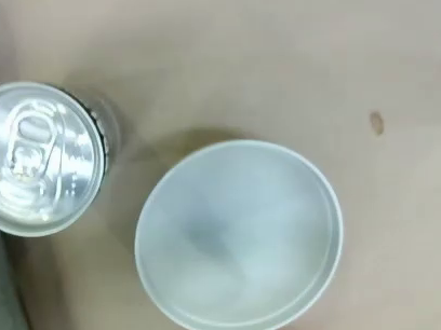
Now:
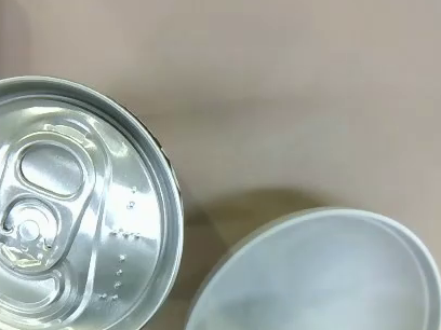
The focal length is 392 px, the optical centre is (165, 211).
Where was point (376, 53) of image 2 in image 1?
[283, 8]
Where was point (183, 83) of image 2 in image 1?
[117, 48]
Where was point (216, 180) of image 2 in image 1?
[148, 119]
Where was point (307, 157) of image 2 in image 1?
[221, 97]
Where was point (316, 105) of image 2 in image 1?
[227, 55]
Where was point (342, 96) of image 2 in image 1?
[250, 46]
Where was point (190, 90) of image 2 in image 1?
[123, 52]
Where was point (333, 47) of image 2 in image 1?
[241, 8]
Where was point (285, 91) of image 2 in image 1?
[200, 46]
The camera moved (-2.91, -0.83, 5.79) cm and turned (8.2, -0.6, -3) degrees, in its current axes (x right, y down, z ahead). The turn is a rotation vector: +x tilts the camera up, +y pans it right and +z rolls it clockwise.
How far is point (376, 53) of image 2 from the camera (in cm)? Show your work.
Same point in image 1: (283, 8)
Lens distortion: too large to triangulate
Estimated depth ≈ 17.6 cm
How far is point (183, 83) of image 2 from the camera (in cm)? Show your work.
Same point in image 1: (117, 48)
Lens distortion: too large to triangulate
Estimated depth ≈ 16.8 cm
